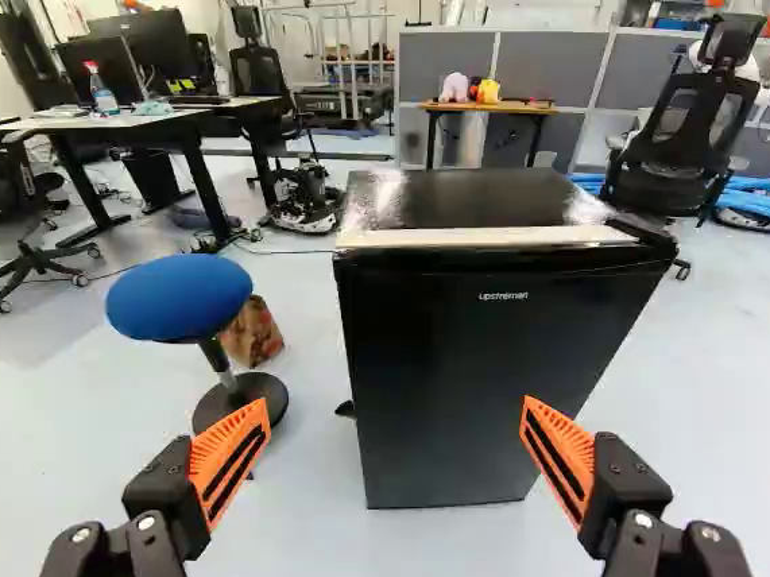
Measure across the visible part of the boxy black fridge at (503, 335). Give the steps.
Actual size ≈ 44.5 cm
Edges: (344, 341), (628, 331)
Size in pixels = √((628 - 344)² + (341 - 331)²) = 284 px
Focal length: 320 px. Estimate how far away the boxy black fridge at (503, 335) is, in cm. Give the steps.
Distance from the camera = focal length · actual size / size in pixels = 320 · 44.5 / 284 = 50.1 cm
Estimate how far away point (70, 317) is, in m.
1.593
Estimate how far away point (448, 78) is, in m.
2.510
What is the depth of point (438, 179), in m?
0.645
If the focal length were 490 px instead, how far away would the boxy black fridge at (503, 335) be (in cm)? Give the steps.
Distance from the camera = focal length · actual size / size in pixels = 490 · 44.5 / 284 = 76.8 cm
